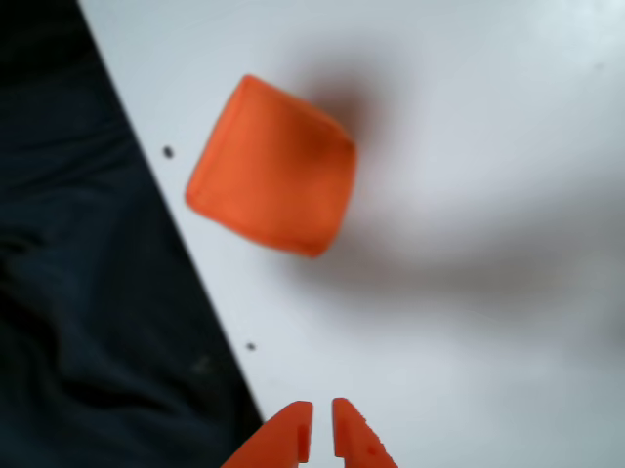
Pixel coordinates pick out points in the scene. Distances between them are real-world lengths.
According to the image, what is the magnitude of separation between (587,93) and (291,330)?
0.783ft

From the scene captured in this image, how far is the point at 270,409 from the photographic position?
345mm

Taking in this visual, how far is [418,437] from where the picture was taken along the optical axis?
0.289 metres

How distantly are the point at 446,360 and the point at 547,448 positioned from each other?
0.099 meters

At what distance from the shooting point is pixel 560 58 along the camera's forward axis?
148 mm

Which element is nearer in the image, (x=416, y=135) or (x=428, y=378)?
(x=416, y=135)

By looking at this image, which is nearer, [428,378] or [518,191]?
[518,191]

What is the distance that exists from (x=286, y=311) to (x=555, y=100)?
216mm

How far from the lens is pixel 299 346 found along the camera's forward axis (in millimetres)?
288

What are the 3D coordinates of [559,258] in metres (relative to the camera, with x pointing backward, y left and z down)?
(-0.185, -0.136, 0.011)

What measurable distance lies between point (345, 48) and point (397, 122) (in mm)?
46

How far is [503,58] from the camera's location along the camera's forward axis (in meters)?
0.154

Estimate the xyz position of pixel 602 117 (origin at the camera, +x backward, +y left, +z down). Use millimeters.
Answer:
(-153, -133, -56)

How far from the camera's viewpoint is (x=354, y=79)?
0.179 metres

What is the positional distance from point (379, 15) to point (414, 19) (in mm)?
17

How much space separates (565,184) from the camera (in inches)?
6.70

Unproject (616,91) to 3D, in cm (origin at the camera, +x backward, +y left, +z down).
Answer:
(-14.6, -13.5, -6.5)

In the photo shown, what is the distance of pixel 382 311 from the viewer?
0.244 meters

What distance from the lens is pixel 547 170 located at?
0.170 meters

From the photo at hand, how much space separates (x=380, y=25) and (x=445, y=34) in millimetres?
31

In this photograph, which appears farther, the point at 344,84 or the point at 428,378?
the point at 428,378
